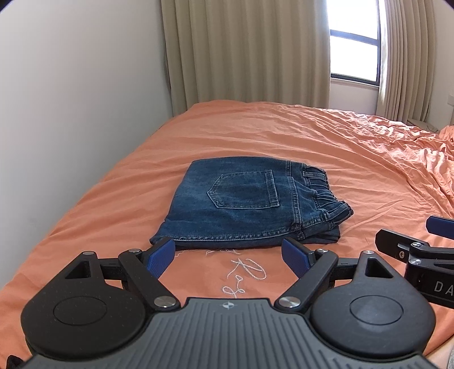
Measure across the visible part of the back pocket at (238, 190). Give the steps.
Actual size ≈ 13.7 cm
Edge pixels: (207, 193), (275, 188)
Size in pixels = √((275 − 207)² + (193 − 188)²) = 68 px
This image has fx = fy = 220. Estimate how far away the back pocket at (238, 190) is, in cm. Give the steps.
Distance from the camera = focal length × actual size / size in pixels = 220 × 13.7 / 68 = 44.3 cm
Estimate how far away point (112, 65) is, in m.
0.96
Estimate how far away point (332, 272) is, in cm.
8.6
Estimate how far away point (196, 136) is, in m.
0.74
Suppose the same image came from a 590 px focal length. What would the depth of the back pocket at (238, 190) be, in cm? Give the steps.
Distance from the camera = focal length × actual size / size in pixels = 590 × 13.7 / 68 = 118.9 cm
